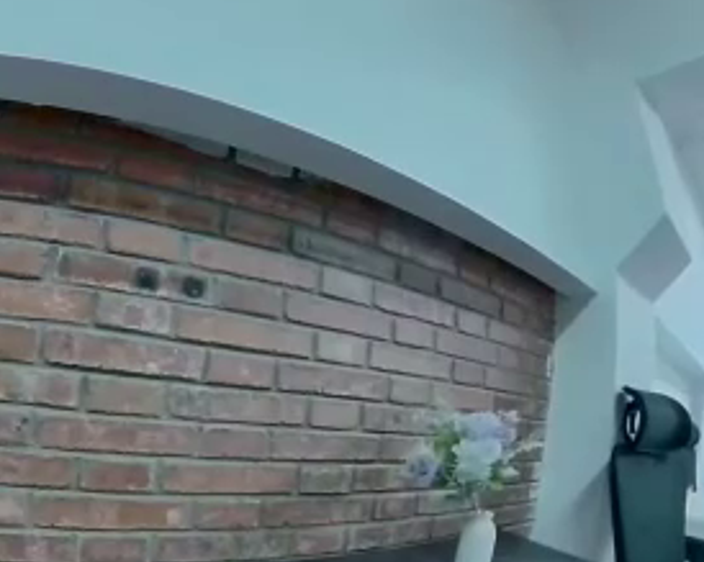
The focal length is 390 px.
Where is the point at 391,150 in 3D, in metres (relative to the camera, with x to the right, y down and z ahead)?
(0.067, -0.207, 0.643)

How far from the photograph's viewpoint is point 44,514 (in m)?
0.332

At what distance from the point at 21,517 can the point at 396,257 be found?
0.777 meters

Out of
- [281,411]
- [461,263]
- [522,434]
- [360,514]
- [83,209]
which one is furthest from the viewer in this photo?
[522,434]

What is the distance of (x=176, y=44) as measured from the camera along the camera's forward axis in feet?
1.482

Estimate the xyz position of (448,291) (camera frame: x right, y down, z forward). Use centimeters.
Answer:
(20.9, 1.9, 87.9)

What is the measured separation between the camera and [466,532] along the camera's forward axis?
1.951ft

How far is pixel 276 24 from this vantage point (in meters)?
0.558

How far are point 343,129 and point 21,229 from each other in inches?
18.72

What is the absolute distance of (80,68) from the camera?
37.6cm

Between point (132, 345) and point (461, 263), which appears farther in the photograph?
point (461, 263)

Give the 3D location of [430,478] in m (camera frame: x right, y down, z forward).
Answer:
(0.132, 0.290, 0.554)

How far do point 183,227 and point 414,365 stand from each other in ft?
1.659

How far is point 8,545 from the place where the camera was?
28.8cm

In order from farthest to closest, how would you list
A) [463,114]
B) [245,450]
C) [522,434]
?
[522,434]
[463,114]
[245,450]

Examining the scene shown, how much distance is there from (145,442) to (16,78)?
52.0cm

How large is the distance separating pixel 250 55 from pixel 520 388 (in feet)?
3.135

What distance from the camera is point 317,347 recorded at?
2.119ft

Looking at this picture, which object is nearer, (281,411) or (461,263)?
(281,411)

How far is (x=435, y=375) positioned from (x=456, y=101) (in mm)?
545

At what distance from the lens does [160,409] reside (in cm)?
46.6

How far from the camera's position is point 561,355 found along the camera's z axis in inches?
44.04

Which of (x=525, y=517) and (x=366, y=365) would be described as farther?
(x=525, y=517)
